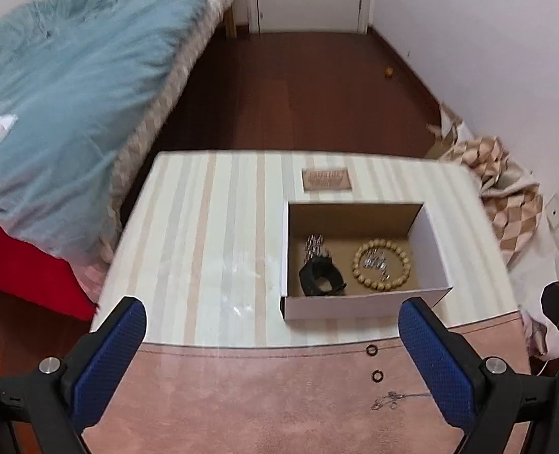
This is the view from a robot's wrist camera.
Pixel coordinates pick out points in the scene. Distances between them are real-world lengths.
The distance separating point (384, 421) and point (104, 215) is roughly 18.8 in.
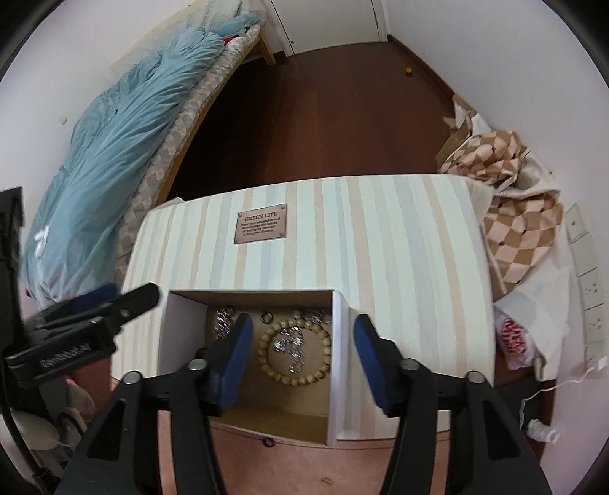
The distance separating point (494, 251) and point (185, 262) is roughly 25.0 in.
